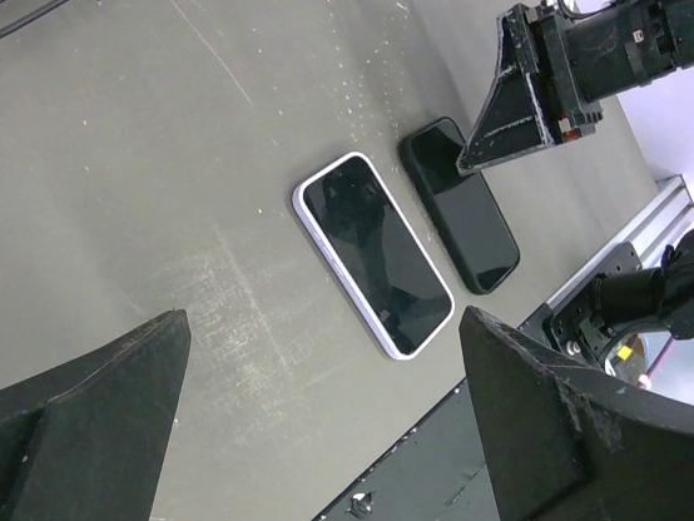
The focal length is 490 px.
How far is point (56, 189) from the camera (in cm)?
26.8
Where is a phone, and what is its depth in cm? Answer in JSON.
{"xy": [351, 214], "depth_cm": 35.6}
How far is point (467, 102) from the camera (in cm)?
47.0
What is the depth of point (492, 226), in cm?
43.7
